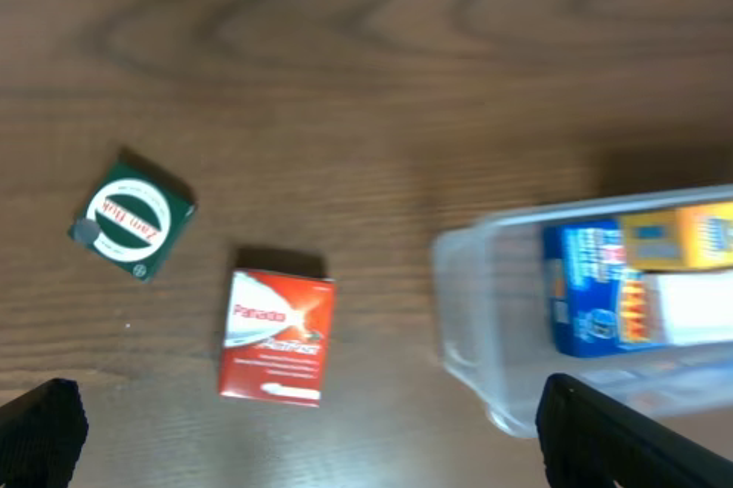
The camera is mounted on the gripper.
Q: To shove the yellow box seen at <701, 237> toward the middle of the image, which side of it do you press on, right or left?
A: right
Q: To push the yellow box seen at <701, 237> aside, should the gripper travel along the left or right part of the frame?
A: right
